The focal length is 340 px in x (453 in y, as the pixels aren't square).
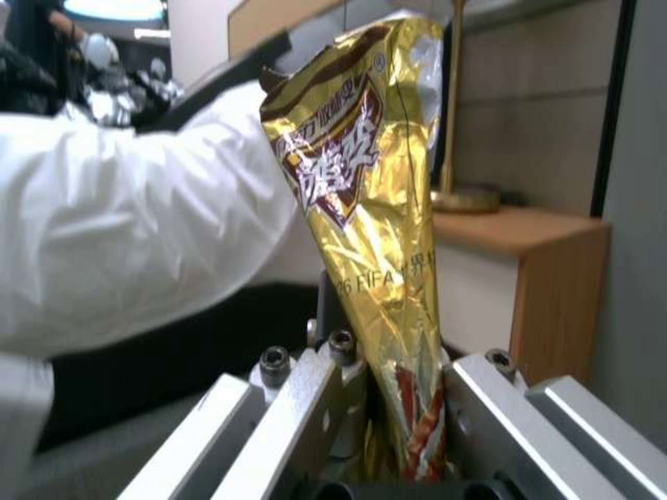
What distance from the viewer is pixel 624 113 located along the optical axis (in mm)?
595

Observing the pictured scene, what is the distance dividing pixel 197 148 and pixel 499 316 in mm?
489

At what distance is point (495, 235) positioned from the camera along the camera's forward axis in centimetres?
48.9

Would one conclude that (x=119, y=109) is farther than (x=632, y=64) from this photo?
Yes

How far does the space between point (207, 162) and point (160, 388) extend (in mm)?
306

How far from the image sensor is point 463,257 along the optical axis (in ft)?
1.731

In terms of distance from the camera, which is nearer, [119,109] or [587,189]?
[587,189]

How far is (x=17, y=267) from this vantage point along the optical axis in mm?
421

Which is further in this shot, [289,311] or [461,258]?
[289,311]

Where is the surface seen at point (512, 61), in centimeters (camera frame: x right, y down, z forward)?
(39.7, -31.5, 75.0)

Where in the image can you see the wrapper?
(360, 195)

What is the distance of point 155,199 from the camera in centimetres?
49.5

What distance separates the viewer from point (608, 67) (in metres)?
0.609

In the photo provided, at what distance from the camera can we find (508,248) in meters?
0.454

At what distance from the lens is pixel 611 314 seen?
2.104 ft

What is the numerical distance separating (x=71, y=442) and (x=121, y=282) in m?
0.209

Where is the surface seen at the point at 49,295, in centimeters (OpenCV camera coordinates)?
(-38.0, 4.6, 44.6)

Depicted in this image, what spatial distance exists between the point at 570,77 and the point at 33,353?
0.970m
